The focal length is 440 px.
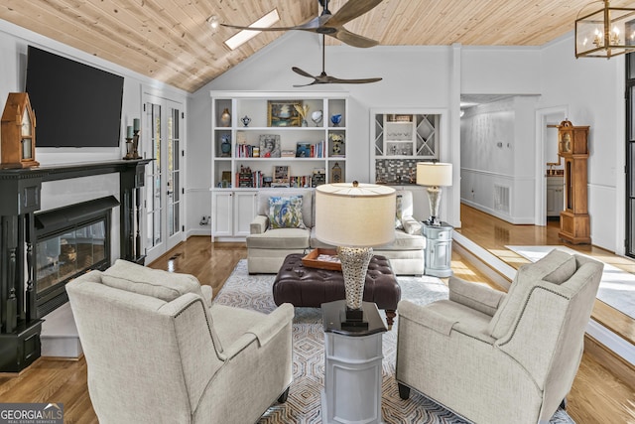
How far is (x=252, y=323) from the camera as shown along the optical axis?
2.61 metres

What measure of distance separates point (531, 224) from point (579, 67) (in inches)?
108

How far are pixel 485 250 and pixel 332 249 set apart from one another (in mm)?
2435

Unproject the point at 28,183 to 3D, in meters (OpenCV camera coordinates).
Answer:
(-1.92, -0.19, 2.93)

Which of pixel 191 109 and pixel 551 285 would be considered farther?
pixel 191 109

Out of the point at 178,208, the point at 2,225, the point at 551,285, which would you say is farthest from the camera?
the point at 178,208

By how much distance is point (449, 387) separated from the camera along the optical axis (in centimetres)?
231

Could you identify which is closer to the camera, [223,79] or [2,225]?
[2,225]

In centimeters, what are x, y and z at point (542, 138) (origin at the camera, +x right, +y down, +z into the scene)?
(389, -127, 762)

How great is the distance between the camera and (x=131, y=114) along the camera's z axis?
527 cm

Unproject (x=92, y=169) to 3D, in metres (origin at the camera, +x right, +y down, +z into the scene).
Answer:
(-2.09, -0.40, 4.10)

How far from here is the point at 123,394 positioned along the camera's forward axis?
1905mm

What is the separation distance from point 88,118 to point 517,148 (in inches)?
267

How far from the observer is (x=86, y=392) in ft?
8.73

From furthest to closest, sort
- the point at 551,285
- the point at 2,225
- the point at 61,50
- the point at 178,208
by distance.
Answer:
the point at 178,208, the point at 61,50, the point at 2,225, the point at 551,285

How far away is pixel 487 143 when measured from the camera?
9.23 metres

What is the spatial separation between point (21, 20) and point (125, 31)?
3.50 ft

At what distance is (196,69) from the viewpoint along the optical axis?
6309mm

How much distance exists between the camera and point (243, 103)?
751 cm

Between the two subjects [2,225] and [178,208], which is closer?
[2,225]

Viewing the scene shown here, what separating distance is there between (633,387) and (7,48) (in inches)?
188

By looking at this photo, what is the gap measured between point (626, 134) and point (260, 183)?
17.1 feet

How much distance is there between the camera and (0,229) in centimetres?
291
